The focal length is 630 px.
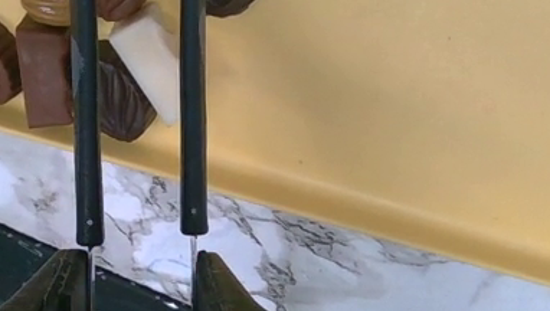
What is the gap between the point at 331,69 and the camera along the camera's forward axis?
219mm

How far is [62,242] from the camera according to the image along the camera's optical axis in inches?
10.29

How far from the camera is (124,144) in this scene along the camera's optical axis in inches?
8.90

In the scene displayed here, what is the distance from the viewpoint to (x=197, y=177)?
13.9cm

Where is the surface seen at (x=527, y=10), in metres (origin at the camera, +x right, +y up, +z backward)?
(0.076, 0.044, -0.211)

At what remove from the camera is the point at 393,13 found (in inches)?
8.26

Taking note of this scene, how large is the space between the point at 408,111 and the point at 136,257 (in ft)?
0.415

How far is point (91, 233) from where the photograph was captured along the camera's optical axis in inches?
5.28

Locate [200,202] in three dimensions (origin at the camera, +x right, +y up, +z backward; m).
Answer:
(-0.017, -0.011, -0.140)

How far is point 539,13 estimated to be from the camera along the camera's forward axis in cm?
21.1

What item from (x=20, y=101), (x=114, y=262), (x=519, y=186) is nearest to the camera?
(x=20, y=101)

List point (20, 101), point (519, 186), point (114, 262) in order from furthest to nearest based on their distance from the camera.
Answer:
point (114, 262) → point (519, 186) → point (20, 101)

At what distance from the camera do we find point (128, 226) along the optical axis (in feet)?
0.842

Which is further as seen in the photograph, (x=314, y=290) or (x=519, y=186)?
(x=314, y=290)

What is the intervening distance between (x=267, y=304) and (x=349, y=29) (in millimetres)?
130

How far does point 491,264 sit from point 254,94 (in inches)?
4.49

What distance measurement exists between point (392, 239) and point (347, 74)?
0.068 meters

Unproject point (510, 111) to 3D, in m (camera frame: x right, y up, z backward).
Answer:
(0.078, 0.014, -0.229)

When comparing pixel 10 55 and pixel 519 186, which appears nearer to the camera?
pixel 10 55

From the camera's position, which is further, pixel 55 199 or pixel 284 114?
pixel 55 199

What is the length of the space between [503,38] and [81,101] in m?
0.142

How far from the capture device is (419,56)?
218mm
